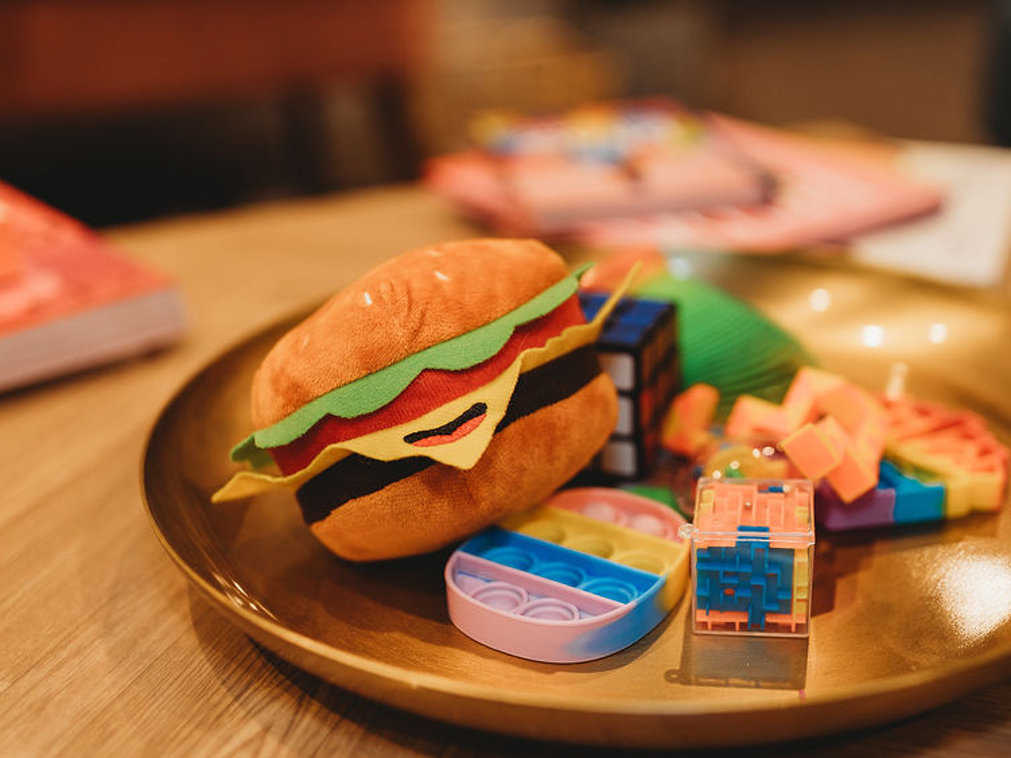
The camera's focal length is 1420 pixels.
The gold platter is how far from the camera, in inches? Round it. Number only. -> 18
how long is the thing, the plush hamburger toy at (431, 397)
Use inches. Round it. Number only. -> 5
Estimate how far the gold platter at (862, 587) lies from the pop-it fidget toy at (570, 576) in the physical scene. Use inches. Round it. Number only. -> 4
